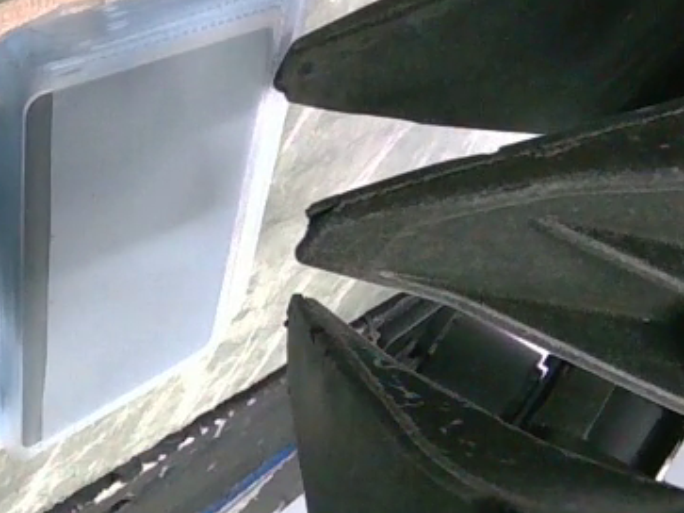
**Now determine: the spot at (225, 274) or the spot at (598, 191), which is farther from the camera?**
the spot at (225, 274)

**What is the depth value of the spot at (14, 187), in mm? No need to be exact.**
Roughly 123 mm.

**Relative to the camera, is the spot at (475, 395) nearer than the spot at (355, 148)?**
No

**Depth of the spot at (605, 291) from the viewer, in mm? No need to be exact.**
152 mm or so.

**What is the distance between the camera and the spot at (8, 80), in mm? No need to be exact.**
Estimated at 114 mm.

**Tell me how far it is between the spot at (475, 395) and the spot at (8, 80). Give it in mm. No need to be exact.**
Roughly 394 mm.

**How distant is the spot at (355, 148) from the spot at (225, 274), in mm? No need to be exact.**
roughly 100 mm

